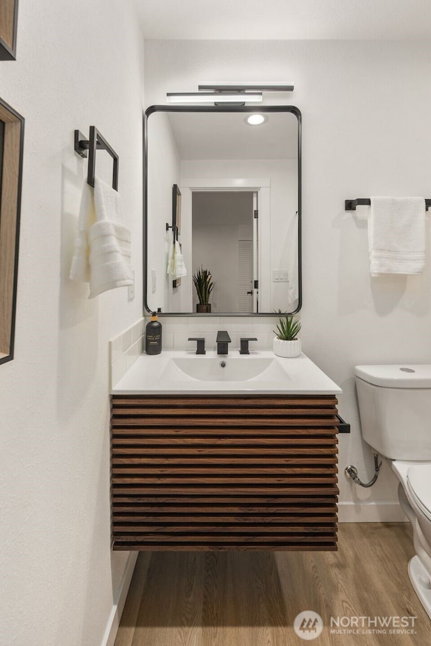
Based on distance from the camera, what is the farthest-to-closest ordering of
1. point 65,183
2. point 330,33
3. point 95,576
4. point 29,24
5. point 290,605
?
point 330,33 → point 290,605 → point 95,576 → point 65,183 → point 29,24

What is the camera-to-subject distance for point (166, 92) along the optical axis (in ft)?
5.93

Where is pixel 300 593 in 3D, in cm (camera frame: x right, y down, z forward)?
(32, 104, 143)

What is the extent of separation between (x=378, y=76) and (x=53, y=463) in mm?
2122

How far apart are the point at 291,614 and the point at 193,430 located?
791 millimetres

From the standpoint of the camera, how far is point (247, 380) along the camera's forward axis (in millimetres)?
1608

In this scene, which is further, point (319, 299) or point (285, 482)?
point (319, 299)

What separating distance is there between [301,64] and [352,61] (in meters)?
0.25

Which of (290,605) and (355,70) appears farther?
(355,70)

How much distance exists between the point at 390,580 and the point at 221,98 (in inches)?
87.3

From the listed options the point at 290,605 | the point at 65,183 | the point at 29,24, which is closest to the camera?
the point at 29,24

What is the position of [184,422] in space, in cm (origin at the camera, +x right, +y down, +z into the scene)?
(-10, 32, 120)

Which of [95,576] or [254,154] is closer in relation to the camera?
[95,576]

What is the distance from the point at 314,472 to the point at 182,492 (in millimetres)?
425

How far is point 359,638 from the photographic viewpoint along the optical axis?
125cm

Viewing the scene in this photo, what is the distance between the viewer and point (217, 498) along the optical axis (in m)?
1.20

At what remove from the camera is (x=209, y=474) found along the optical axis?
1.21 m

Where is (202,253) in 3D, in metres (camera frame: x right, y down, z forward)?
(-0.06, -0.34, 1.80)

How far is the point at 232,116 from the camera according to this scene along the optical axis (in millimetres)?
1796

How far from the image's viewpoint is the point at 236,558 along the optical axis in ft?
5.33

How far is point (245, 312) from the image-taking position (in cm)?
184

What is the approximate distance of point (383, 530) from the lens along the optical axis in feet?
5.90

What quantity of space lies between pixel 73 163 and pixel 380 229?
1387 millimetres
